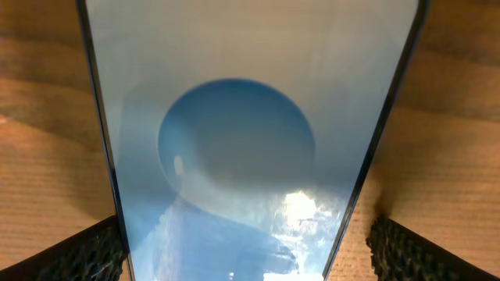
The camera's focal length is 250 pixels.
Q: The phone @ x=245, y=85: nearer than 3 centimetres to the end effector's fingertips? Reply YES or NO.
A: NO
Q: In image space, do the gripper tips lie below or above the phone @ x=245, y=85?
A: below
